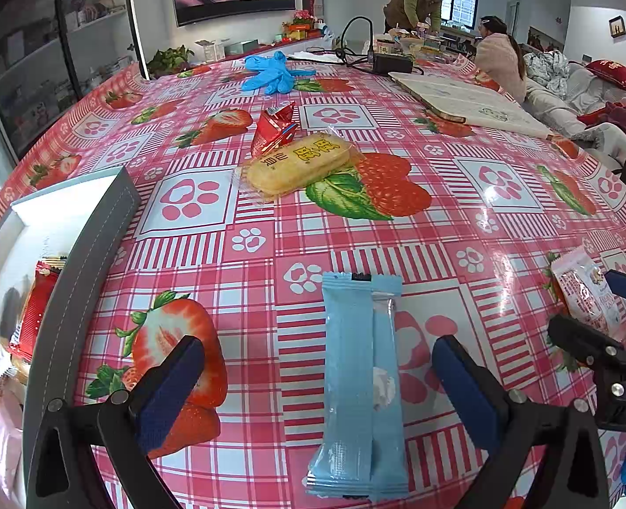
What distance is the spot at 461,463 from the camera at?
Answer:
0.074 m
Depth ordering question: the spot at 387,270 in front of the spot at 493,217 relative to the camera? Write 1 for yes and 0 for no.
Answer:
1
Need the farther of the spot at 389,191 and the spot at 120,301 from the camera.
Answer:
The spot at 389,191
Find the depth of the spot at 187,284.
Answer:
0.132 m
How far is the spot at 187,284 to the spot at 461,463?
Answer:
0.157 m
